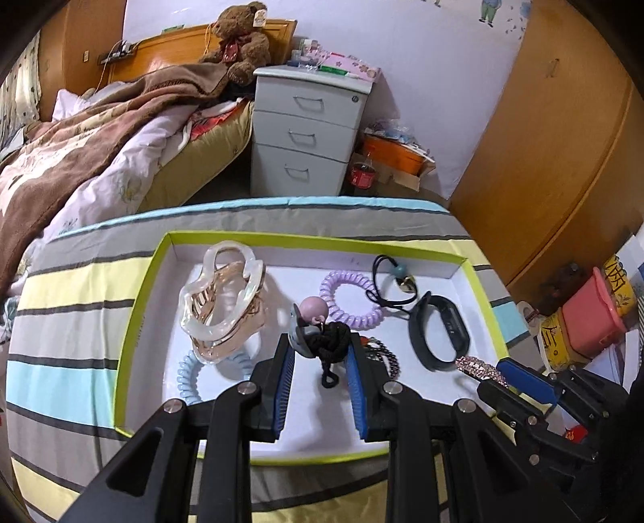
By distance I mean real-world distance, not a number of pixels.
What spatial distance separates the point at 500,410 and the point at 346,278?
15.7 centimetres

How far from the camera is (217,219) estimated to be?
0.743ft

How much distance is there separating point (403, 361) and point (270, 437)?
0.134m

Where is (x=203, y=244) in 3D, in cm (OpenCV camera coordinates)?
(-9.1, -2.5, 18.0)

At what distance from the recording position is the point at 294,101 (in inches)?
26.97

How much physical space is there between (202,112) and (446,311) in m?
0.887

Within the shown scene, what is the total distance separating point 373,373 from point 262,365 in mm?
44

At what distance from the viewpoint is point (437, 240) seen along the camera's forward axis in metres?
0.277

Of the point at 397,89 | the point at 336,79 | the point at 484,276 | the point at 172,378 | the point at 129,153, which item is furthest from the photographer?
the point at 397,89

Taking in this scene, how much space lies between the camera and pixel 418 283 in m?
0.226

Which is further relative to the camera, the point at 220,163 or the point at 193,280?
the point at 220,163

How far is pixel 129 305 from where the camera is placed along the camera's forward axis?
0.508ft

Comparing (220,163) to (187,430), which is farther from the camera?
(220,163)

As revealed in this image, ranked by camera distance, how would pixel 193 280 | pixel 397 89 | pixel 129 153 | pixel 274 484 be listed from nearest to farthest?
pixel 274 484, pixel 193 280, pixel 129 153, pixel 397 89

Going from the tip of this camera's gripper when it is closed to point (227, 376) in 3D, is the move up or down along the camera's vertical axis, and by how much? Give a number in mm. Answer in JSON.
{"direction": "down", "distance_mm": 29}

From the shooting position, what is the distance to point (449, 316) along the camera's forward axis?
0.627ft

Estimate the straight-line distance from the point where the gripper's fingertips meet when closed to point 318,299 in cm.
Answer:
2.3

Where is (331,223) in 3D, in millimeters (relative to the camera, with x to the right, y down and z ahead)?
(13, -56, 254)

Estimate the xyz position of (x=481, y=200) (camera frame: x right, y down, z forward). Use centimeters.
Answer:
(71.8, -33.7, 87.8)

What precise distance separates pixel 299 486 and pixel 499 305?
27.0cm

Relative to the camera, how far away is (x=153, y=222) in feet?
0.689

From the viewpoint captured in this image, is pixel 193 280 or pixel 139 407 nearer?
pixel 139 407

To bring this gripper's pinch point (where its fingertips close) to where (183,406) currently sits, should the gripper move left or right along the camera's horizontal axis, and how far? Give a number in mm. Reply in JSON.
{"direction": "left", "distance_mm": 45}

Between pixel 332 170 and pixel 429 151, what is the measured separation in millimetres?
645

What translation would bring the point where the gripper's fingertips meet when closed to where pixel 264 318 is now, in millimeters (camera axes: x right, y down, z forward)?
(-37, -6, 35)

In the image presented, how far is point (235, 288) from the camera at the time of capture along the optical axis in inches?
7.21

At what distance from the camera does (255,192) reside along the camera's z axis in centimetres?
102.1
